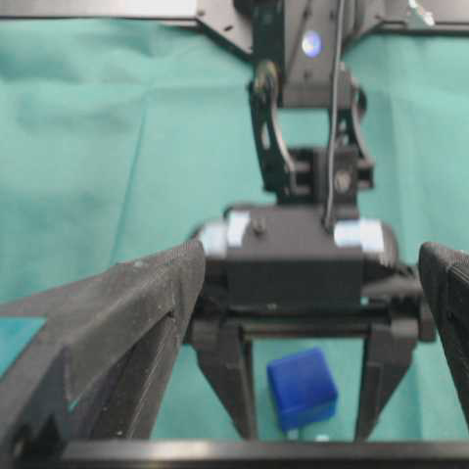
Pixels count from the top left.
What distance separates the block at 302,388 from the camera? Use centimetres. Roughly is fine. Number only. 39
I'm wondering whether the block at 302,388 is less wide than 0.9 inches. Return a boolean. false
